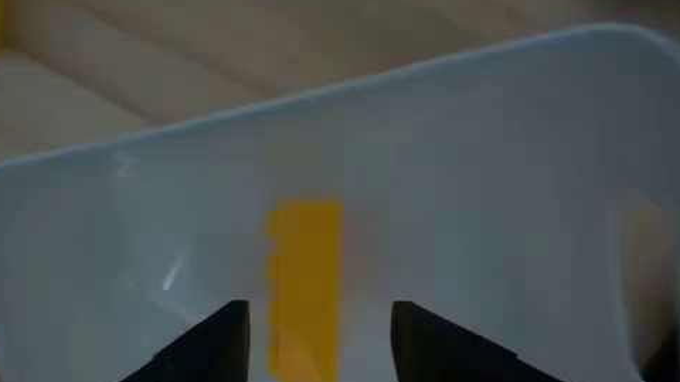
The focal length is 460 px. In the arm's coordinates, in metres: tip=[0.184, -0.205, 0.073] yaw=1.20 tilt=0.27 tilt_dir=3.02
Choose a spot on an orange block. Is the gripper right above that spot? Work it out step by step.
Orange block: at (305, 296)
Where the gripper would land: (322, 286)
Gap right in the picture ≈ -0.006 m
Gap up in the picture ≈ -0.003 m
Picture right, in the arm's axes = (cos(yaw), sin(yaw)) = (cos(1.20), sin(1.20)) = (0.362, 0.932)
Picture up, in the arm's axes = (-sin(yaw), cos(yaw)) = (-0.932, 0.362)
Move = gap right × picture right + gap up × picture up = -0.006 × (0.362, 0.932) + (-0.003) × (-0.932, 0.362) = (0.001, -0.007) m
Target = tip + move = (0.184, -0.205) + (0.001, -0.007) = (0.185, -0.212) m
Length of the move = √(0.001² + (-0.007)²) = 0.007 m
Lined up (within 0.02 m)? 0.007 < 0.02, so yes
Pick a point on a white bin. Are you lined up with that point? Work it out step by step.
White bin: at (502, 184)
Where the gripper would land: (322, 286)
Gap right in the picture ≈ 0.068 m
Gap up in the picture ≈ 0.034 m
Picture right, in the arm's axes = (cos(yaw), sin(yaw)) = (cos(1.20), sin(1.20)) = (0.362, 0.932)
Picture up, in the arm's axes = (-sin(yaw), cos(yaw)) = (-0.932, 0.362)
Move = gap right × picture right + gap up × picture up = 0.068 × (0.362, 0.932) + 0.034 × (-0.932, 0.362) = (-0.007, 0.076) m
Target = tip + move = (0.184, -0.205) + (-0.007, 0.076) = (0.177, -0.129) m
Length of the move = √((-0.007)² + 0.076²) = 0.076 m
Lined up (within 0.02 m)? 0.076 ≥ 0.02, so no
